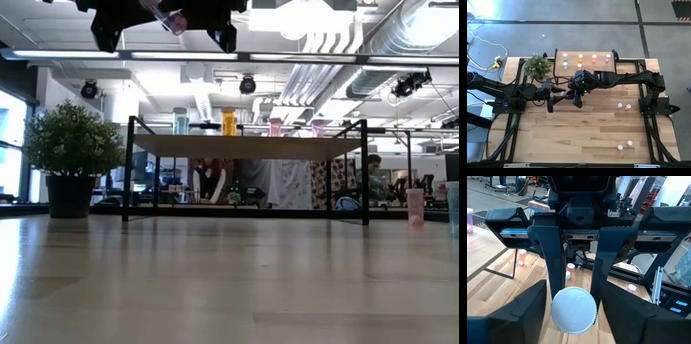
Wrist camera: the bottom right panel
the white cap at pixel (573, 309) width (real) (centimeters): 2.8
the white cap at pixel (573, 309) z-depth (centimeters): 8.9
